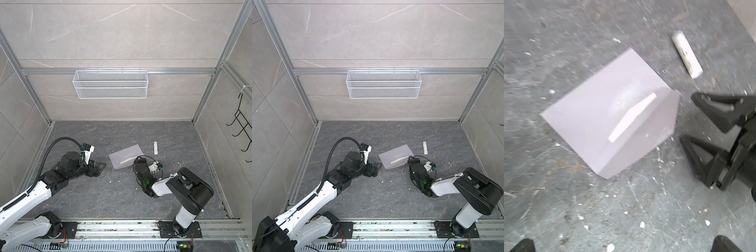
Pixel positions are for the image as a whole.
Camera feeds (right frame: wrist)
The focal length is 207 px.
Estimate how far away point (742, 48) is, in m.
0.574
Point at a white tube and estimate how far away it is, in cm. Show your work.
Location: (686, 53)
Opposite edges: (675, 32), (698, 76)
Apparent size = √((698 − 675)² + (76 − 32)²) = 50 px
Real size ≈ 10.5 cm
Depth = focal length × real size ÷ apparent size = 207 × 10.5 ÷ 50 = 43.5 cm
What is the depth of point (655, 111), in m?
0.365
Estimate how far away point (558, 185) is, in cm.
26.0
